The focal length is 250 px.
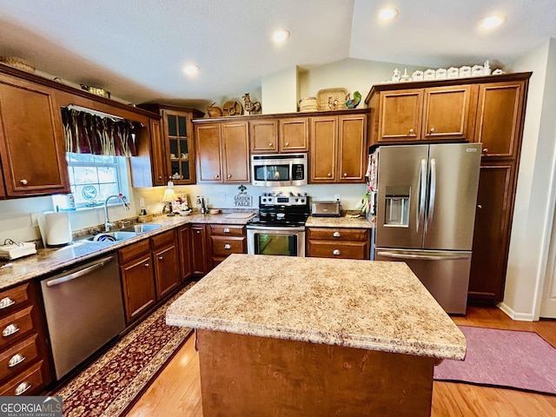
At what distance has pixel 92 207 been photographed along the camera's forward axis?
8.92 feet

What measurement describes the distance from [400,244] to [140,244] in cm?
261

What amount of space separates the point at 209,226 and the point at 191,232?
27cm

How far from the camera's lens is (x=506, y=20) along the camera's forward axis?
199cm

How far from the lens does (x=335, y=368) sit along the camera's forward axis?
1.04m

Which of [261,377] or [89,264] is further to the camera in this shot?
[89,264]

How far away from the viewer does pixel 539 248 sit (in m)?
2.44

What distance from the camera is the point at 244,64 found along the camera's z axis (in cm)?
293

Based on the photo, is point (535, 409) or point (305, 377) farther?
point (535, 409)

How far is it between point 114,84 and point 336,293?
3.18 metres

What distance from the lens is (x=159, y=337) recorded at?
2.34 metres

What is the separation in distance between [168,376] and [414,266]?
2.42 metres

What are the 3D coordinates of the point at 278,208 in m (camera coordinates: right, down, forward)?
(0.01, 0.01, 3.63)

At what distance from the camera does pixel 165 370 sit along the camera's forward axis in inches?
77.2

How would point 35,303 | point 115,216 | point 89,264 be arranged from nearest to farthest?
point 35,303 → point 89,264 → point 115,216

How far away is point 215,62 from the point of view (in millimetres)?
2773

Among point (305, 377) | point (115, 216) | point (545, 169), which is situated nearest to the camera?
point (305, 377)

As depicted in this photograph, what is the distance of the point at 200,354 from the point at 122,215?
253 cm

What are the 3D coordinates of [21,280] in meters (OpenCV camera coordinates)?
(-1.55, 0.43, 1.54)

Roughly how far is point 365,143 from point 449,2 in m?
1.41

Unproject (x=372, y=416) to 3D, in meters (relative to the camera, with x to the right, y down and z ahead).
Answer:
(0.39, 0.86, 1.05)

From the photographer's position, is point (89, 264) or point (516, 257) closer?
point (89, 264)

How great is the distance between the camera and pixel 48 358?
1.72 metres
